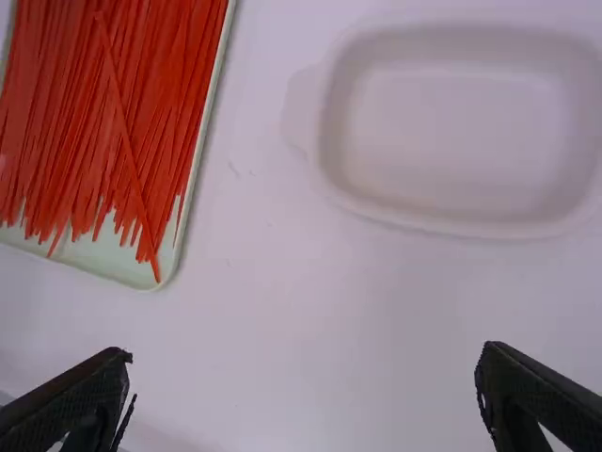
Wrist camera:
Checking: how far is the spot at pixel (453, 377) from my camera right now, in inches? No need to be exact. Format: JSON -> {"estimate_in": 11}
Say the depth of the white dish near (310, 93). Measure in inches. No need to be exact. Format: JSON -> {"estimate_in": 11}
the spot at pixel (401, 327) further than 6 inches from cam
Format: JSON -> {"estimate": true}
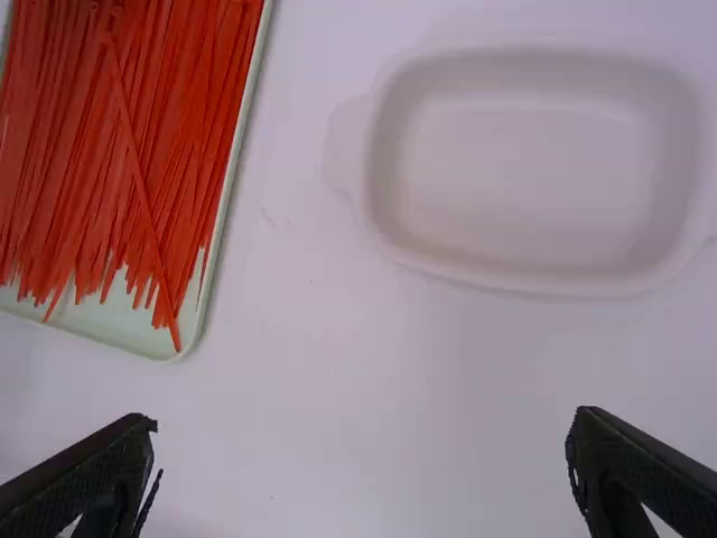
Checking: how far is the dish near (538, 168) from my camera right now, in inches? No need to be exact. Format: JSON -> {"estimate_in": 11}
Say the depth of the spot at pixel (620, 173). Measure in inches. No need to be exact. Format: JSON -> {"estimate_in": 11}
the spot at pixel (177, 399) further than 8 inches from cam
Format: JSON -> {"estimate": true}
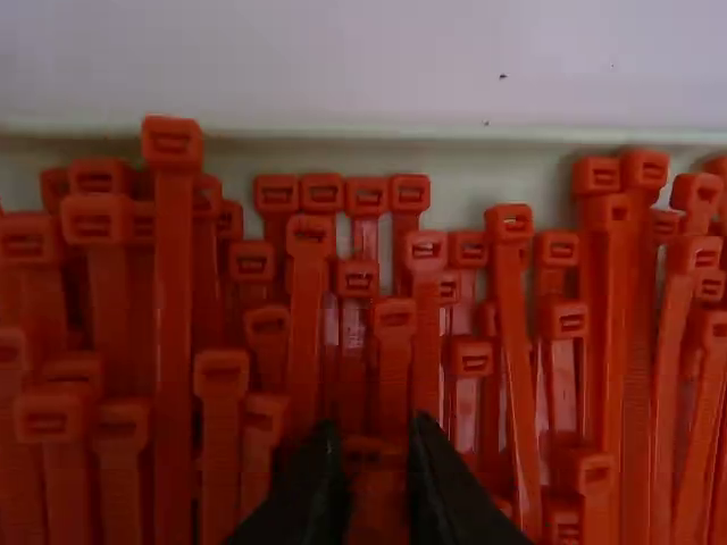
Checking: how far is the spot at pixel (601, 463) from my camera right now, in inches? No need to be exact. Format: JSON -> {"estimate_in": 4}
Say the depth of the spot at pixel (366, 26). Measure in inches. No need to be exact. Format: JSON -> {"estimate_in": 4}
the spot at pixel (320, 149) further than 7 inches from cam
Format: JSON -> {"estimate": false}
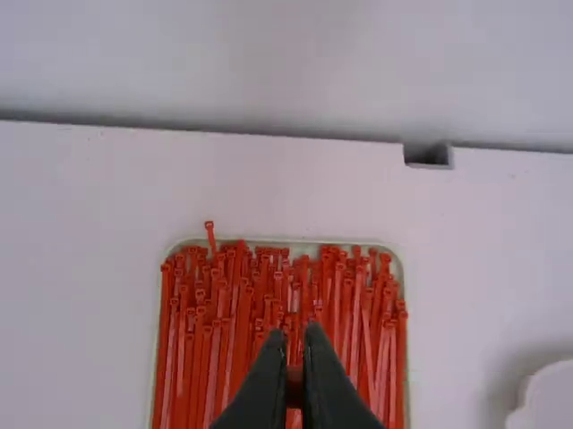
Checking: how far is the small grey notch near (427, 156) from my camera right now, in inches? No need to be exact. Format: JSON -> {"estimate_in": 19}
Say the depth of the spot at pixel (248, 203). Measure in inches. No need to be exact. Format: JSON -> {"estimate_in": 16}
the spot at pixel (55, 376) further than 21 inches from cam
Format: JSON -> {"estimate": false}
